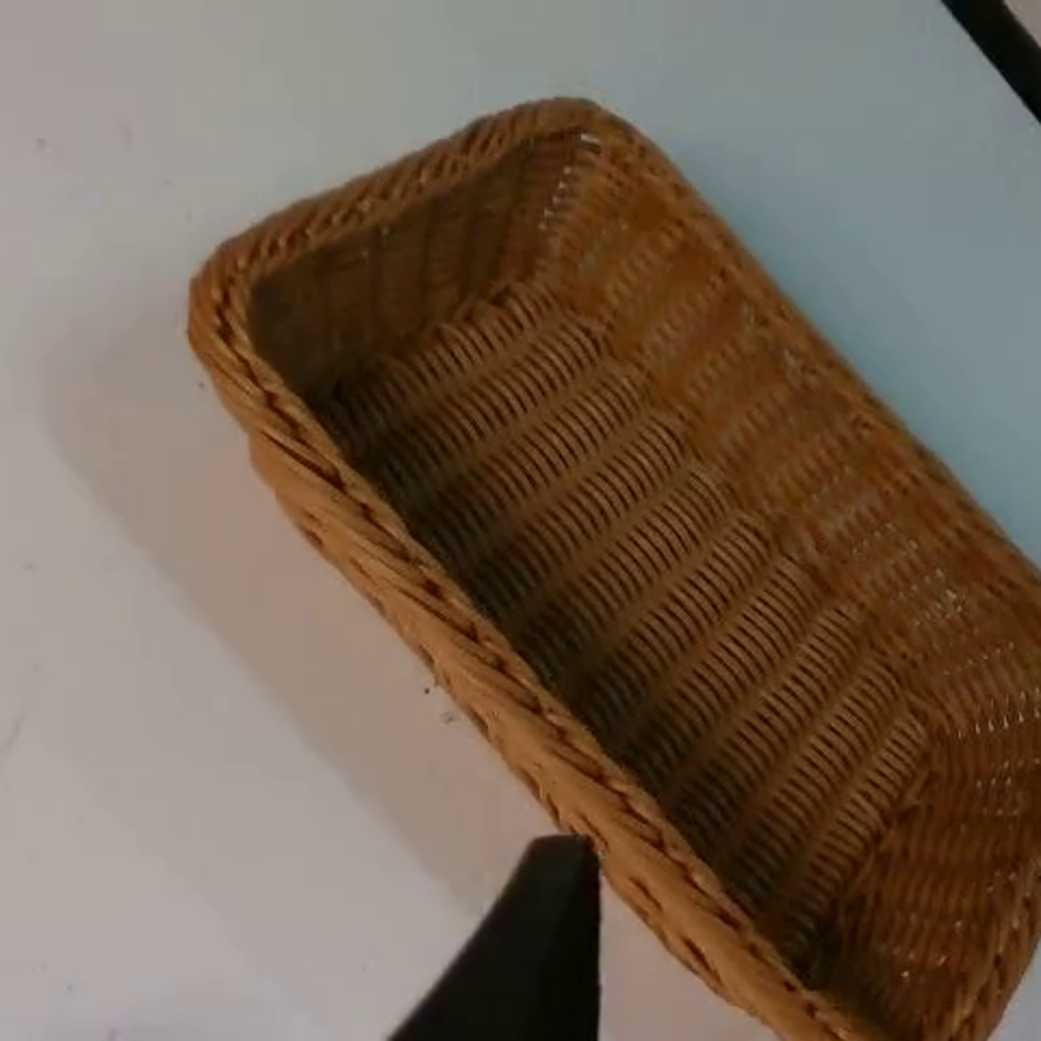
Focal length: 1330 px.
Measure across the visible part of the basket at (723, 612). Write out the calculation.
True span ≈ 30.9 cm
Edge pixels: (338, 189), (1028, 954)
Span in pixels = √((1028 - 338)² + (954 - 189)²) = 1030 px
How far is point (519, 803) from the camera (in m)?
0.404
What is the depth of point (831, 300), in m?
0.606
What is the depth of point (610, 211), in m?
0.477
